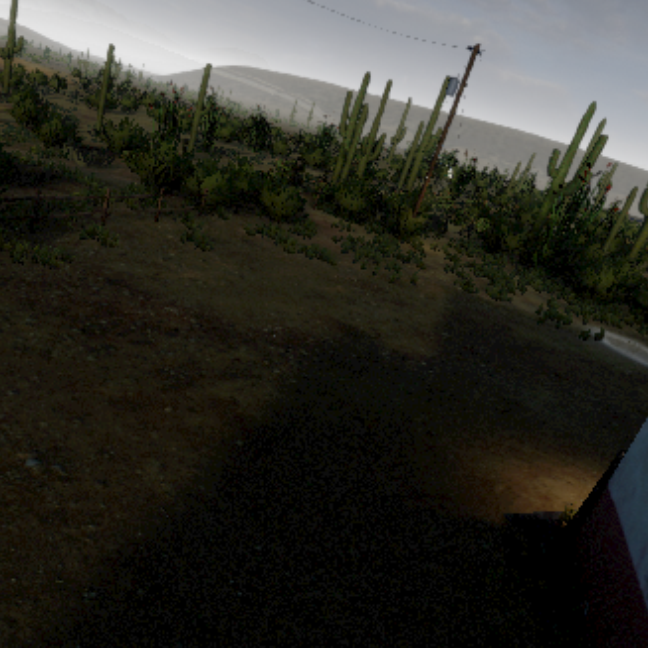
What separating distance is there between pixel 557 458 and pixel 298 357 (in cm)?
427

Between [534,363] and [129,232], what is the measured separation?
1049 centimetres

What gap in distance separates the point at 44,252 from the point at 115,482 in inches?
292

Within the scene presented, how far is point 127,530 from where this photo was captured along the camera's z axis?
17.8ft

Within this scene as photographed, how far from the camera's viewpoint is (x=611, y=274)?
27.3 meters

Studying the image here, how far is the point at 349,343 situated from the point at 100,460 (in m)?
7.16

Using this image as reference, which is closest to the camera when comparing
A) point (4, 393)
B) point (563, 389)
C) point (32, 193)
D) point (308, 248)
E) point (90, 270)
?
point (4, 393)

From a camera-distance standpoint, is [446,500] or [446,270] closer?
[446,500]

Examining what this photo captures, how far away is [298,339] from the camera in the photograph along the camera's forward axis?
11888 mm

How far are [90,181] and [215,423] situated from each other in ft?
50.8

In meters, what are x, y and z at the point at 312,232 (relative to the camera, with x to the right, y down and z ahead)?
(-0.59, -3.22, 23.24)

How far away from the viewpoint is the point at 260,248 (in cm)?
1928

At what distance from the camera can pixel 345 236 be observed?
2607 centimetres

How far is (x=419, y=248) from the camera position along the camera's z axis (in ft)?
92.0

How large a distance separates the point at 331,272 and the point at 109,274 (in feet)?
26.6

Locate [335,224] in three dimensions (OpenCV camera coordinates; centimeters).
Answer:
(27, -399, 2673)

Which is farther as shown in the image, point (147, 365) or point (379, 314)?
point (379, 314)

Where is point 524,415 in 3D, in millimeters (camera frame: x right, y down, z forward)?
(3418, 1650, 11926)

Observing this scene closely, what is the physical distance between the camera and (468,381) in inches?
507

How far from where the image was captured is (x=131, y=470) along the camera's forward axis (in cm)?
623

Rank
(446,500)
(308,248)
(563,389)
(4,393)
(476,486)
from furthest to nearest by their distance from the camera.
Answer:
(308,248) > (563,389) > (476,486) > (446,500) > (4,393)

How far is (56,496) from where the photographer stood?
5457 millimetres

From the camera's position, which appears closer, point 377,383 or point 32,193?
point 377,383
